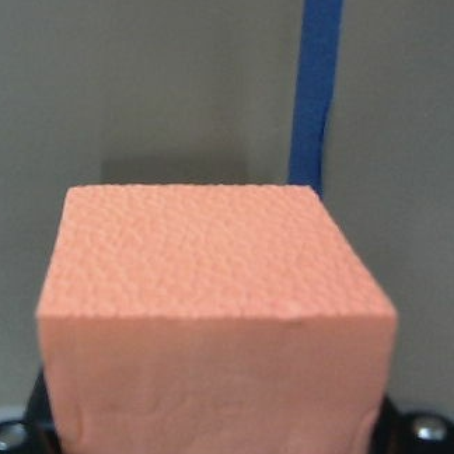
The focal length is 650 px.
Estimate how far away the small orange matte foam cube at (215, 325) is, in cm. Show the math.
Real span: about 5.9 cm
Opposite edges: (38, 325), (395, 325)
Apparent span = 395 - 38 = 357 px
Depth = focal length * real span / apparent span = 650 * 5.9 / 357 = 10.7 cm
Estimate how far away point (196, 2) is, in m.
0.167
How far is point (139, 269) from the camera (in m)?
0.116
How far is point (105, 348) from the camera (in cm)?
10.4
